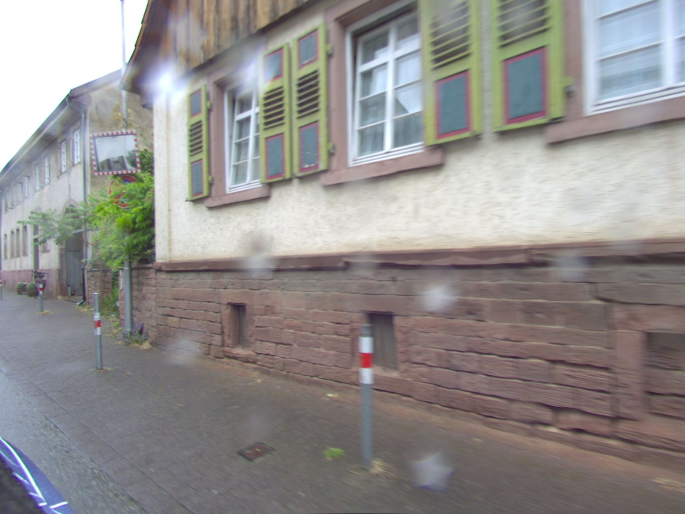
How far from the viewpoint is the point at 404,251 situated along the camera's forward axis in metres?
3.80

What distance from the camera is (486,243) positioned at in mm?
3281

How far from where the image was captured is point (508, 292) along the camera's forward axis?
3.12m

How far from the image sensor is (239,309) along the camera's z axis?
5475 millimetres

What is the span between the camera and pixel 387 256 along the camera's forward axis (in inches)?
151

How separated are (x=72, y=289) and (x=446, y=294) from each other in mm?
19754

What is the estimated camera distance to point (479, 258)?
323 cm

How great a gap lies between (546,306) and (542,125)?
125 centimetres

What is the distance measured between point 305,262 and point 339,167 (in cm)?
103

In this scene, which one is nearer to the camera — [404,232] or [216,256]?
[404,232]

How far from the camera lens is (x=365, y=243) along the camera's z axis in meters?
4.07

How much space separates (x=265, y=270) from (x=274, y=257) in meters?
0.21

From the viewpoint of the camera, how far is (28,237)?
23330 millimetres

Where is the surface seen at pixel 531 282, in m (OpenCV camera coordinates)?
(1.36, 0.18, 3.01)

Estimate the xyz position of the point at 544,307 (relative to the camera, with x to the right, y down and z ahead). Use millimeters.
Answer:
(1431, 347, 2953)

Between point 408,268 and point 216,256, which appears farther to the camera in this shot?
point 216,256

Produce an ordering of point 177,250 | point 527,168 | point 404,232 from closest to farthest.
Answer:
point 527,168 → point 404,232 → point 177,250

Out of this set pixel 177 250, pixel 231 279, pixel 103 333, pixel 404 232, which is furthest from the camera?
pixel 103 333

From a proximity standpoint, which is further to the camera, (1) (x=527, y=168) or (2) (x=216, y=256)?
(2) (x=216, y=256)

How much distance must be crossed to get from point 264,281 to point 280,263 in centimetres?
39

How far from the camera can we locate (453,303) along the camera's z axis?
337 cm

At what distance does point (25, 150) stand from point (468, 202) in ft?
81.5

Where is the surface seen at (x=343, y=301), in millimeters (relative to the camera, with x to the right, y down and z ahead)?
(14, 420, 4132)
